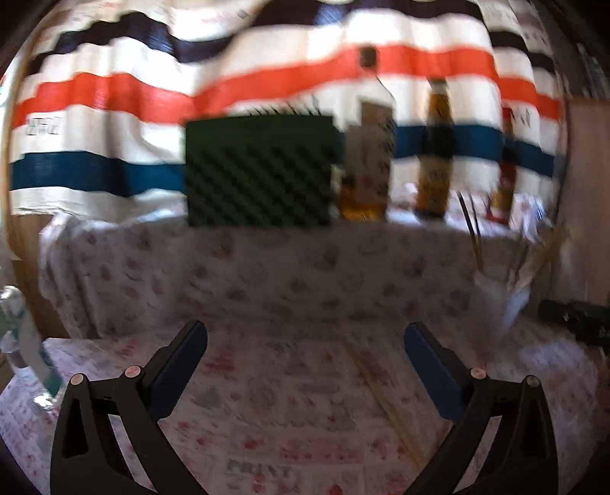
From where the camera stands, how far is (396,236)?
0.967ft

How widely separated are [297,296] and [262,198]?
140 mm

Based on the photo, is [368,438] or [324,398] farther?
[324,398]

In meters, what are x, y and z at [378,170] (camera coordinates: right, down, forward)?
(0.097, -0.109, 0.278)

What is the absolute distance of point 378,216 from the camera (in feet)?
1.006

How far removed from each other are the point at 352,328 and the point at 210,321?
0.207m

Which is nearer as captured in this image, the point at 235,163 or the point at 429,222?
the point at 235,163

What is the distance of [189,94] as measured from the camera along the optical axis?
0.898ft

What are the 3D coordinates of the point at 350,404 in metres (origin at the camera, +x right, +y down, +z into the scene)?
(0.048, 0.151, 0.198)

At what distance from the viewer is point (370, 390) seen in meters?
0.212

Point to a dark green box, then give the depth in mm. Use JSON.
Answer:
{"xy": [259, 171], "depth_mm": 239}

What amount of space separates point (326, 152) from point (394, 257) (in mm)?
167

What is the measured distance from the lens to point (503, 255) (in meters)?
0.311

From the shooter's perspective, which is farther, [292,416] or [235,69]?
[235,69]

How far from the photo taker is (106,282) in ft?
1.002

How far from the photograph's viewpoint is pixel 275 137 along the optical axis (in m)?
0.224

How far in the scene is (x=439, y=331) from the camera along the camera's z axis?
0.987 ft

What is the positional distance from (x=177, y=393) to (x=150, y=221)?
295 millimetres

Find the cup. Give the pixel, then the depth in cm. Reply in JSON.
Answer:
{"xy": [500, 293], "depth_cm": 21.7}

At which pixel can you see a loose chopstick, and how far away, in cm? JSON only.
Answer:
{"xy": [385, 404], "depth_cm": 19.3}

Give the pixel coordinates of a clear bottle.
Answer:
(23, 343)
